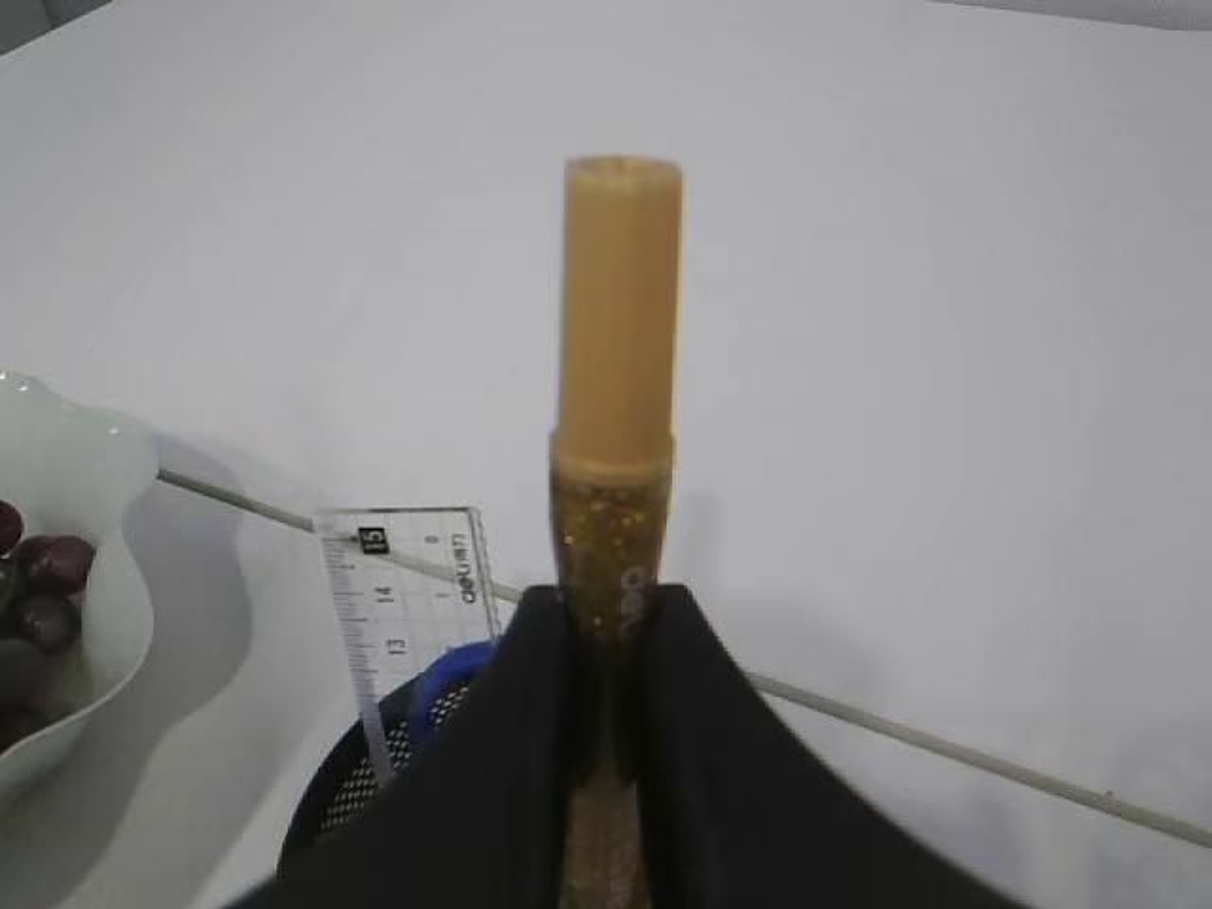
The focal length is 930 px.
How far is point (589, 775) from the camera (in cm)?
10.8
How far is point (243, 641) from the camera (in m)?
0.307
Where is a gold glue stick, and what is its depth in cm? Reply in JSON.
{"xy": [616, 398], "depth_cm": 9.6}
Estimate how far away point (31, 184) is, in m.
0.530
